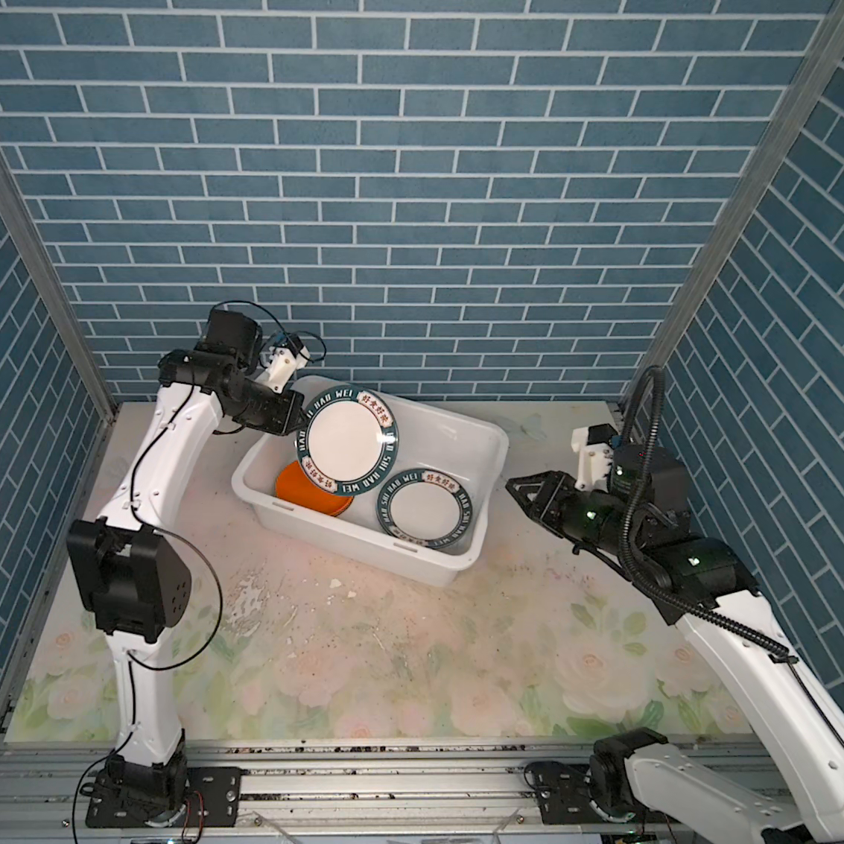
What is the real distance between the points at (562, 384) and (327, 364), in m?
0.528
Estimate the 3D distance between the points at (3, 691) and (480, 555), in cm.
79.4
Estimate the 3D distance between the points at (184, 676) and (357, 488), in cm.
40.1
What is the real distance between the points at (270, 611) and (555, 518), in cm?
50.8
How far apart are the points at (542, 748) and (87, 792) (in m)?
0.646
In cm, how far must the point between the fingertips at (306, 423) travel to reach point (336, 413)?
5.1
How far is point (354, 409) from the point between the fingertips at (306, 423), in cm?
8.7
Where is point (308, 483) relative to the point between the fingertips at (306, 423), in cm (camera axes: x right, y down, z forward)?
0.4, 9.6, -0.1
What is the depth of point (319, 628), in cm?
91.0
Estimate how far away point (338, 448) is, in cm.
114.6
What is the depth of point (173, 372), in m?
0.623
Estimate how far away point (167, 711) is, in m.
0.647
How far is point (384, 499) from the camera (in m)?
1.054
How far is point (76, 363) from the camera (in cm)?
115.1
